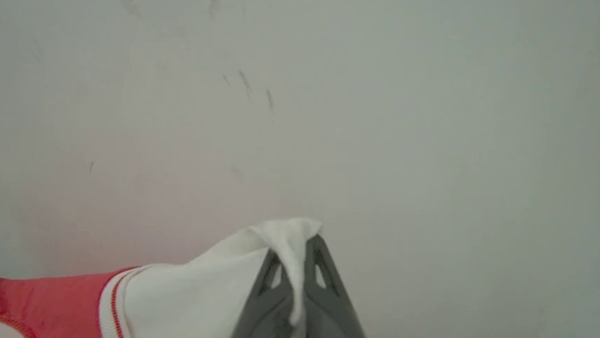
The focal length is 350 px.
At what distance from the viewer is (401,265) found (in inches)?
11.78

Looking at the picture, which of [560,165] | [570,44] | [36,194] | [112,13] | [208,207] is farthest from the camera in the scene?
[36,194]

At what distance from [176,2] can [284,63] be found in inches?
3.41

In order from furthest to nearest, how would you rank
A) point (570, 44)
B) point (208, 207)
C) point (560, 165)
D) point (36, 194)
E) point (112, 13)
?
point (36, 194), point (208, 207), point (112, 13), point (560, 165), point (570, 44)

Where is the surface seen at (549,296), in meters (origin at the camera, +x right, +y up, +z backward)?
(0.215, -0.108, -0.276)

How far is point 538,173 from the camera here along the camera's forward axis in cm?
24.5

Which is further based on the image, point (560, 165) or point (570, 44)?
point (560, 165)

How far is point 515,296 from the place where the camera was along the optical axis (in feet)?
0.932

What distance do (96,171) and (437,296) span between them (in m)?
0.349

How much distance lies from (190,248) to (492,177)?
0.936ft

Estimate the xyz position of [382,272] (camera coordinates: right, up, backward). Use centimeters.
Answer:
(7.7, -9.5, -30.8)

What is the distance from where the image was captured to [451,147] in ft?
0.831

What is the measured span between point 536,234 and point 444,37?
0.165 m

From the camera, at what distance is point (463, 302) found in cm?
29.8

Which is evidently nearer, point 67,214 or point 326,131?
point 326,131

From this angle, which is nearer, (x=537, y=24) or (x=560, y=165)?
(x=537, y=24)

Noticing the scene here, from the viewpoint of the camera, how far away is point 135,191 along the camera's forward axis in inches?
13.37

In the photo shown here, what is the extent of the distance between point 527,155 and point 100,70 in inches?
13.23

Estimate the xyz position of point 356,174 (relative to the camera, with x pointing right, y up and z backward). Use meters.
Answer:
(0.045, -0.005, -0.279)

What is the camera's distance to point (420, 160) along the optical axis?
262 millimetres

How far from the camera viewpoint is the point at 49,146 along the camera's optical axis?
34.3 cm

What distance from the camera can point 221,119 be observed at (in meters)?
0.289

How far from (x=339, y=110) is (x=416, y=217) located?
0.350ft
